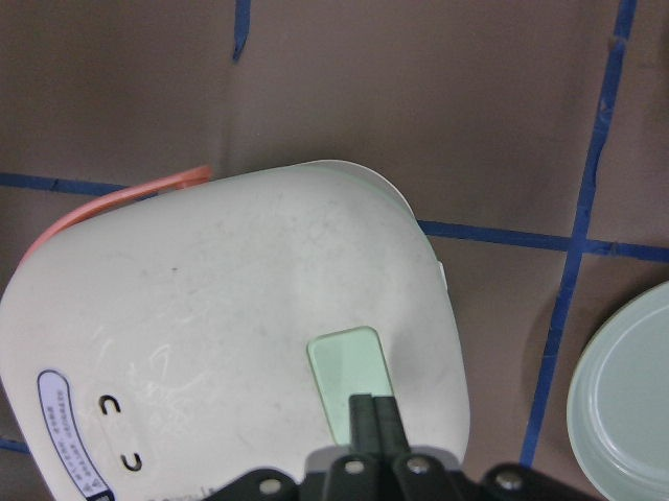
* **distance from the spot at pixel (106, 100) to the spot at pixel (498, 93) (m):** 0.27
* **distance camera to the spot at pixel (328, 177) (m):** 0.18
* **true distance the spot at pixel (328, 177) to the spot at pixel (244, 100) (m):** 0.19
